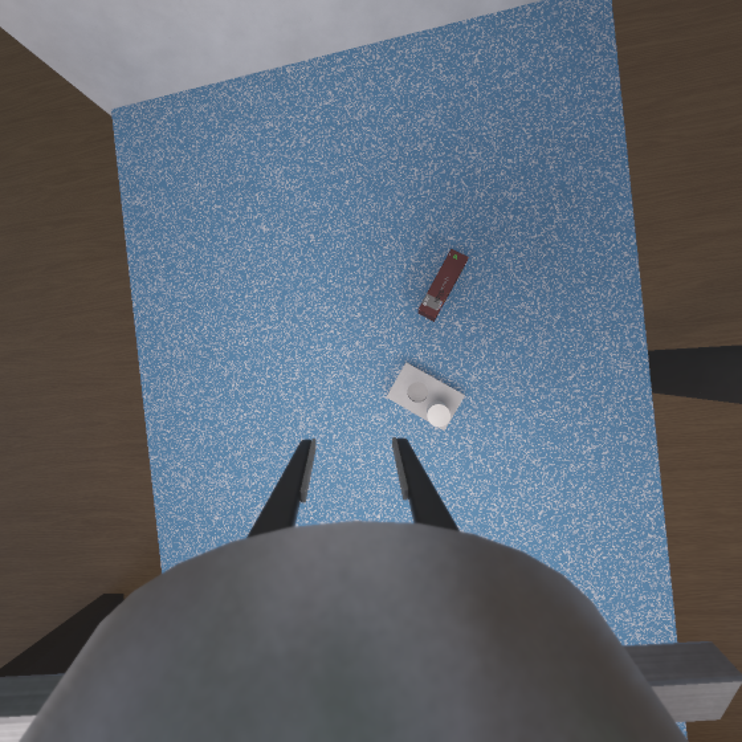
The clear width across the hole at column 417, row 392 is 2.8 centimeters.
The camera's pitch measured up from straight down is 8°.
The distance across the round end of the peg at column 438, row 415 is 2.8 centimeters.
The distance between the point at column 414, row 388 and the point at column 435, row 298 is 12.7 centimeters.
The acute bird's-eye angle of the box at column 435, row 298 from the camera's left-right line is 61°.
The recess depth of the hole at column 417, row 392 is 1.0 centimeters.
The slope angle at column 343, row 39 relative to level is 90°.
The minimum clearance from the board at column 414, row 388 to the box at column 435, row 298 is 6.8 centimeters.
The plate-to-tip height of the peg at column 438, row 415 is 4.4 centimeters.
